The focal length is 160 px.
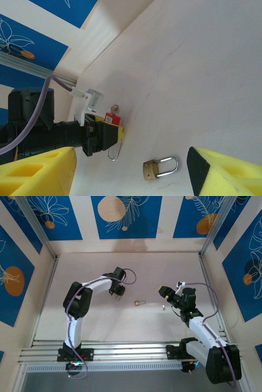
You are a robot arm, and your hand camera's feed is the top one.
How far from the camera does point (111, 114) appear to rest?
38.6 cm

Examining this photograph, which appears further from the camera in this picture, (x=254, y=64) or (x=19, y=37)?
(x=19, y=37)

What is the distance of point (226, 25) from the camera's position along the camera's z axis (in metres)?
0.251

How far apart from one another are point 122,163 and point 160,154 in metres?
0.112

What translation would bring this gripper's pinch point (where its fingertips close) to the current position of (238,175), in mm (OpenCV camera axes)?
(47, 1, -23)

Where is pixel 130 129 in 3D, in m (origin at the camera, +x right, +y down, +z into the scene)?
(0.000, 0.072, 0.367)

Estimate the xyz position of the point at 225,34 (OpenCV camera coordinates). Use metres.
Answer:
(0.148, -0.098, 0.247)

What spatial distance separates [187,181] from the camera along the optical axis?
0.223m

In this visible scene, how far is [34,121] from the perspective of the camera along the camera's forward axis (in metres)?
0.247

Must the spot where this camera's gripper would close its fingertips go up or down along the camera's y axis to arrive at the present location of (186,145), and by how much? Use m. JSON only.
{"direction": "down", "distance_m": 0.038}

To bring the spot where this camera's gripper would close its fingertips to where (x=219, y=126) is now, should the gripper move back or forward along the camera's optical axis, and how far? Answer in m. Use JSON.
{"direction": "forward", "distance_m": 0.119}

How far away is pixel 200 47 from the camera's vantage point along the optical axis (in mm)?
279

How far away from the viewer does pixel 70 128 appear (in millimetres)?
313

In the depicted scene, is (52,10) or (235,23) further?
(52,10)

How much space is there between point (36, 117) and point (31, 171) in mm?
202

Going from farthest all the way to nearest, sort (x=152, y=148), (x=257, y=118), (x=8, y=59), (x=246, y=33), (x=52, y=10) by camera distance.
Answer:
(x=8, y=59) > (x=52, y=10) > (x=152, y=148) > (x=246, y=33) > (x=257, y=118)

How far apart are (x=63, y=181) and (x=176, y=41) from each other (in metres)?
0.327

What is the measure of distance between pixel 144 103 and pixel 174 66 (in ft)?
0.327

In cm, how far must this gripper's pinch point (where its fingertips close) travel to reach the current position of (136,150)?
24.6

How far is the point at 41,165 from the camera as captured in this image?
7.0 centimetres

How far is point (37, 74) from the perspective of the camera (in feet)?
2.743

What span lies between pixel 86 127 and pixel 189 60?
0.232 metres

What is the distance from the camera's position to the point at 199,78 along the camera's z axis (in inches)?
10.30

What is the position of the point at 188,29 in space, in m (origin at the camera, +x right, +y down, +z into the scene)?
(0.115, -0.136, 0.317)

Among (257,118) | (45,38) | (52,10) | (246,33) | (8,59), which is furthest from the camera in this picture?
(8,59)

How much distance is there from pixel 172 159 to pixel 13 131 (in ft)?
0.851

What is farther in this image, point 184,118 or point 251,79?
point 184,118
